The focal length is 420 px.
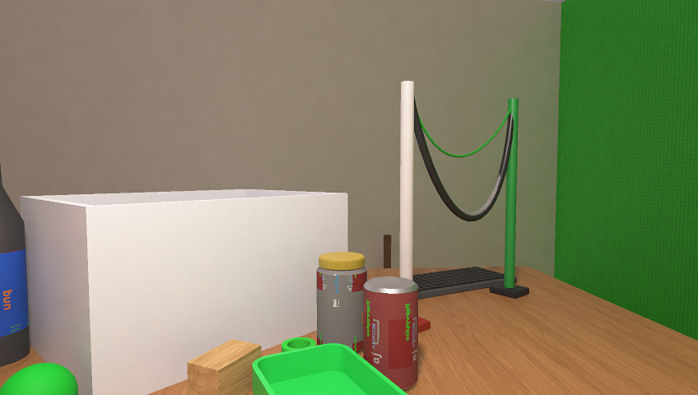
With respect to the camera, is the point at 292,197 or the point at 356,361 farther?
the point at 292,197

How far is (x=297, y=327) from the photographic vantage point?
0.66m

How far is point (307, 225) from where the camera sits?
66.3 cm

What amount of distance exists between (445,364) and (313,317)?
0.22m

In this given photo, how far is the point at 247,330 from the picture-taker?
0.59 metres

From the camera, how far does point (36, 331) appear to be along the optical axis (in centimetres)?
59.9

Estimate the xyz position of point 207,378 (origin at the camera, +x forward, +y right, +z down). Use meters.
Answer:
(0.451, -0.151, 0.193)

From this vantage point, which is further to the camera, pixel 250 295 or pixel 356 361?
pixel 250 295

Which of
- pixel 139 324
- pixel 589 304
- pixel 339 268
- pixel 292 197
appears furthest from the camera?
pixel 589 304

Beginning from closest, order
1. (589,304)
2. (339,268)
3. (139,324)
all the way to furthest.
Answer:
(139,324) → (339,268) → (589,304)

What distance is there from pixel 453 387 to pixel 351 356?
0.12 metres

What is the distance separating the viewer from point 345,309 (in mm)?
580

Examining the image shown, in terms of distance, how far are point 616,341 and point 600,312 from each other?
148 millimetres

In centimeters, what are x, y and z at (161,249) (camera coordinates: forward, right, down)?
(49.3, -21.8, 6.1)

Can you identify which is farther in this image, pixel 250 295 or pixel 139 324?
pixel 250 295

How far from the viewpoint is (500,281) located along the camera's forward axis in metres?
0.95

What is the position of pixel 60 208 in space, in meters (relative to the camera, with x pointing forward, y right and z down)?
(0.494, -0.337, 0.013)

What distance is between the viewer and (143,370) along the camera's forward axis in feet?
1.58

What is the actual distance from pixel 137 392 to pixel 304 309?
25.7 cm

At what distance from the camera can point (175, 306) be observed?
1.667 feet

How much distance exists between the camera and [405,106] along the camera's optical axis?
667 millimetres

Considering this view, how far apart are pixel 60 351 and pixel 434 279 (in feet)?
2.29

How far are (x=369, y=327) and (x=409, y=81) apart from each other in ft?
1.25
